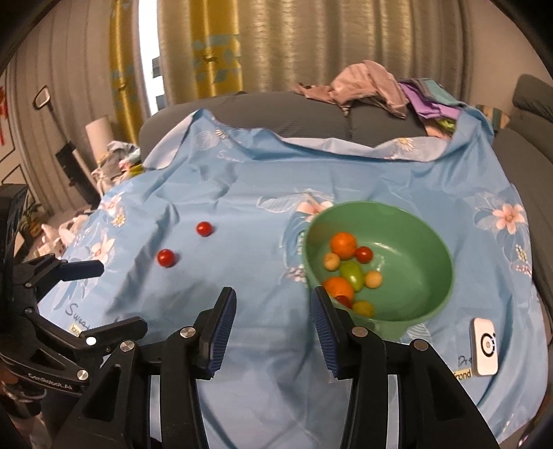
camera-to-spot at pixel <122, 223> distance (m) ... 0.422
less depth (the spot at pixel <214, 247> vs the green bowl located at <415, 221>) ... green bowl located at <415, 221>
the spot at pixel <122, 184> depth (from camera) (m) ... 0.566
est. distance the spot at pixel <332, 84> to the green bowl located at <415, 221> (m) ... 0.559
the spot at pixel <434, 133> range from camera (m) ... 0.497
